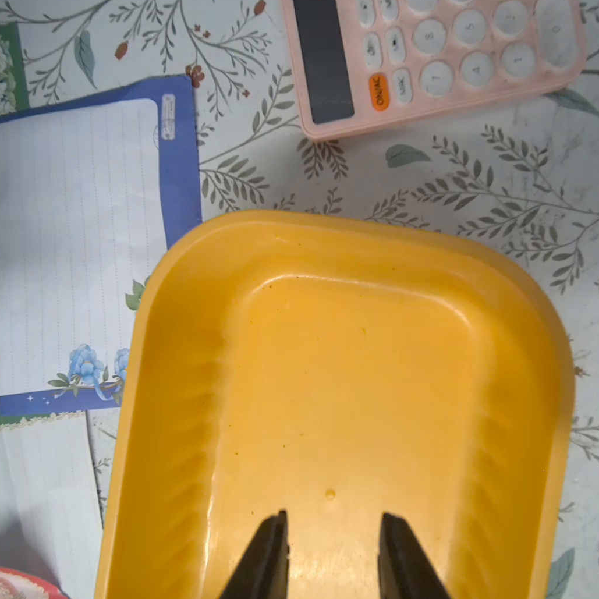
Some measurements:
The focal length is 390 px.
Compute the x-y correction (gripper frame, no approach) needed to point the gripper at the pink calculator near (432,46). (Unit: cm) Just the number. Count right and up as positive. (4.3, 11.2)
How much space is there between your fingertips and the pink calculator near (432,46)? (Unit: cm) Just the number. 20.2
